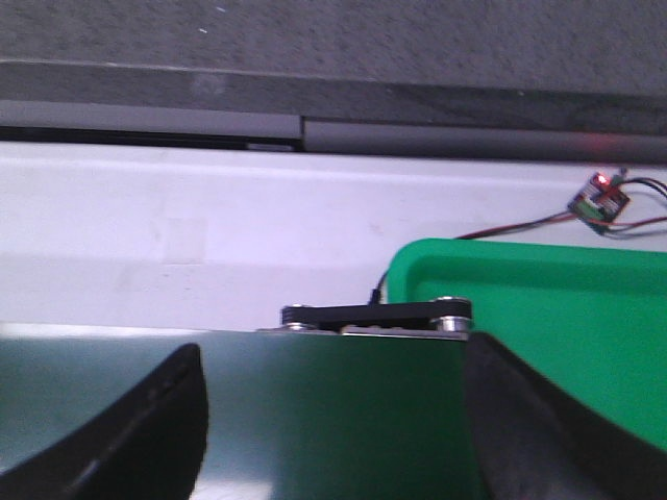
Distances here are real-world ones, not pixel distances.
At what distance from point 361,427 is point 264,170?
0.760 feet

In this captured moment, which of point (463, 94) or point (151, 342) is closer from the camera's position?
point (151, 342)

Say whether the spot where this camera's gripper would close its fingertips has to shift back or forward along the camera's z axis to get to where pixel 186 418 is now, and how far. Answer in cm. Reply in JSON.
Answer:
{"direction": "back", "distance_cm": 1.9}

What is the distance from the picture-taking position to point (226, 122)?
0.392 meters

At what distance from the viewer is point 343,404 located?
27.1 centimetres

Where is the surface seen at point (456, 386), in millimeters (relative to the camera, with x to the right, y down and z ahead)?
(65, 81, 280)

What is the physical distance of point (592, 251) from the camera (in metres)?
0.367

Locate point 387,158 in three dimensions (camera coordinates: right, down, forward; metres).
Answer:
(0.042, -0.069, 0.435)

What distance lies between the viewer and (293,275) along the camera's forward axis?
37.4 centimetres

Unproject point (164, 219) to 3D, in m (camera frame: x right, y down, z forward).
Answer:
(-0.133, -0.015, 0.393)

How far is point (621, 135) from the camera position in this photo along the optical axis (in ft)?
1.289

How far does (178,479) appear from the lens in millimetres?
95

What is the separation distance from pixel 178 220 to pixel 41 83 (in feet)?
0.417

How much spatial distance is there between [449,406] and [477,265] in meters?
0.121

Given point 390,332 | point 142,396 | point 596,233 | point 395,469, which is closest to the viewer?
point 142,396

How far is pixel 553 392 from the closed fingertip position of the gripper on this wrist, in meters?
0.048

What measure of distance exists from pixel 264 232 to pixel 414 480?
0.681 ft

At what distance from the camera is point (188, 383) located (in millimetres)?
100

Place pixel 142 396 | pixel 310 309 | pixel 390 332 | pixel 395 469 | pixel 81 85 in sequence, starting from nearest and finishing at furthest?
pixel 142 396, pixel 395 469, pixel 390 332, pixel 310 309, pixel 81 85

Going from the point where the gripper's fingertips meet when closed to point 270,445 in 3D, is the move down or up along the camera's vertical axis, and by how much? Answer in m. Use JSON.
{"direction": "down", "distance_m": 0.073}

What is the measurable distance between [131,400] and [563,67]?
0.376m

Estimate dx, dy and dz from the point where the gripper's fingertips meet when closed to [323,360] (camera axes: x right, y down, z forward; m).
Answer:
(-0.008, 0.035, 0.164)

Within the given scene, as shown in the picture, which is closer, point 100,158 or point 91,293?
point 91,293

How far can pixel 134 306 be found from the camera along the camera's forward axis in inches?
13.93

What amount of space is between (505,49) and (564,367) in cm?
23.0

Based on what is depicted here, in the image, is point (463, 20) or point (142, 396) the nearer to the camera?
point (142, 396)

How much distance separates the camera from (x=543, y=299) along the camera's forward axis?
37.3 centimetres
